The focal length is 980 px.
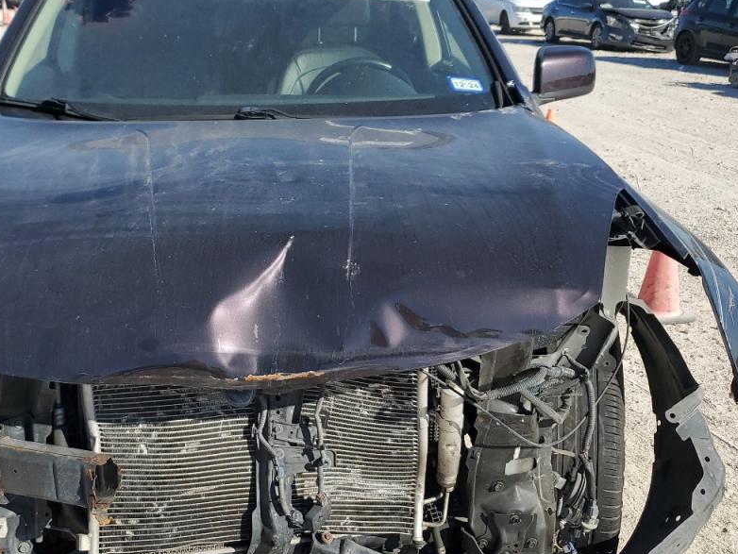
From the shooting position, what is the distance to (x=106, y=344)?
1987mm

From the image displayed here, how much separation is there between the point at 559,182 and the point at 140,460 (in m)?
1.24

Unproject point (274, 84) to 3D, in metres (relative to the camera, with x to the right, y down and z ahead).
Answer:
(-0.31, -0.63, 3.19)

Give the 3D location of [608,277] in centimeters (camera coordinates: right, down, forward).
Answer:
(59, 0, 252)

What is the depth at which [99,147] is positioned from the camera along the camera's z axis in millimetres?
2670

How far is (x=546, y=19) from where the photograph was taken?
24.2m

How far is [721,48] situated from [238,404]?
1793cm

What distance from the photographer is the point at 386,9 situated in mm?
3511

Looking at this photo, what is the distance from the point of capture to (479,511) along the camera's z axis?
7.81 ft

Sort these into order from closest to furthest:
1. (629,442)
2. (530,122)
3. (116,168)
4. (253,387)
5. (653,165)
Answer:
1. (253,387)
2. (116,168)
3. (530,122)
4. (629,442)
5. (653,165)

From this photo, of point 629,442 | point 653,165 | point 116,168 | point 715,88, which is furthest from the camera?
point 715,88

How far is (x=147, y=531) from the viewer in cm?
220

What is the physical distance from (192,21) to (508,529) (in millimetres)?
1995

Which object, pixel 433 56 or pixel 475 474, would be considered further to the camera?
pixel 433 56

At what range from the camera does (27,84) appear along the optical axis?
317 centimetres

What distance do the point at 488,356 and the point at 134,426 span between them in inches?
32.5

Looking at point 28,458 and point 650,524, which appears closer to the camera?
point 28,458

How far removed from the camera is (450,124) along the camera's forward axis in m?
2.98

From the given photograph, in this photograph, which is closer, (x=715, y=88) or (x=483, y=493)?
(x=483, y=493)

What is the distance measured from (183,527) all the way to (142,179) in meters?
0.85

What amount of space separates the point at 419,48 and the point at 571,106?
1044cm

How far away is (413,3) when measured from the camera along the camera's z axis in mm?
3559

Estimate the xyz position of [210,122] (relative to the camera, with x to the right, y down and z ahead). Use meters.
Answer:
(-0.48, -0.47, 2.94)
